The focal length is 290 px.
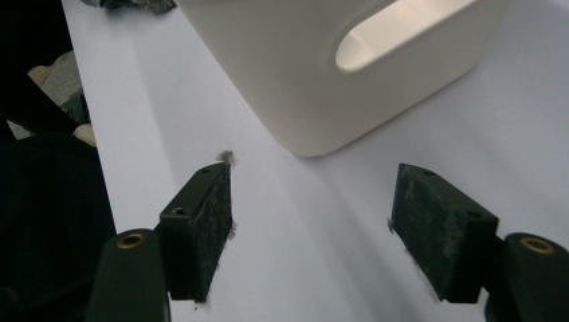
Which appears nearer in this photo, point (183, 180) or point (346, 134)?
point (346, 134)

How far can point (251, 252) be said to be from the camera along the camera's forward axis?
0.20m

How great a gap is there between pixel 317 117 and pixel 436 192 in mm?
94

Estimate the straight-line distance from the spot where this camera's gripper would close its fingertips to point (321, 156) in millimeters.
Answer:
110

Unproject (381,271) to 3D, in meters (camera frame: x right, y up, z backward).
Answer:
(0.060, -0.068, -0.179)

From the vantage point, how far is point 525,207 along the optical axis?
171 millimetres

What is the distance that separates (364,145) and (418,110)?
0.05 m

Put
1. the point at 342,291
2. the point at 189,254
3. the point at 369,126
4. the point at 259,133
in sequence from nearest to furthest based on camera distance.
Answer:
1. the point at 189,254
2. the point at 342,291
3. the point at 369,126
4. the point at 259,133

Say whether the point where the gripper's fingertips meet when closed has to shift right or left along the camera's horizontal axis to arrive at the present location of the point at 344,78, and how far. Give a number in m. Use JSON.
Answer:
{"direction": "right", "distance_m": 0.020}

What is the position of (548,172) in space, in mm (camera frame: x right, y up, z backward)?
(159, -7, -174)

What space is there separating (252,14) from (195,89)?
198 millimetres

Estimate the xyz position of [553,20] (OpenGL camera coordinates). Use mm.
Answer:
(195, 101, -210)

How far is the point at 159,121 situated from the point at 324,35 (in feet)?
0.70

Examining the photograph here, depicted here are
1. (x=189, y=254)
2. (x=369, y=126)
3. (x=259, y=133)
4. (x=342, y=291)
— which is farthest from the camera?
(x=259, y=133)

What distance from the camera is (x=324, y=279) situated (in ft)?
0.61

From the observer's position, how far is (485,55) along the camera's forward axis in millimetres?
215

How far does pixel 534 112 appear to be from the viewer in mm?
190

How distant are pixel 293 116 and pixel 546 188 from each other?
156mm

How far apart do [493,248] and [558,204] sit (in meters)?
0.15

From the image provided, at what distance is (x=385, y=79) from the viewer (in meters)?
0.16

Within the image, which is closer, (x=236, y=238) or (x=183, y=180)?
(x=236, y=238)

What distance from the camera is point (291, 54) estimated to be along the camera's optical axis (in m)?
0.12

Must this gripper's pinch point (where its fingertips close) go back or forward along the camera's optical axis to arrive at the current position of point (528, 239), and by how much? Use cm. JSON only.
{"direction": "back", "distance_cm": 4.5}

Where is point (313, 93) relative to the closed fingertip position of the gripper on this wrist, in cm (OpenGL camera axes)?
(0.6, 4.0, -3.2)

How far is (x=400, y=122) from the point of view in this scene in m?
0.21

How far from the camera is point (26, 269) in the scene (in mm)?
289
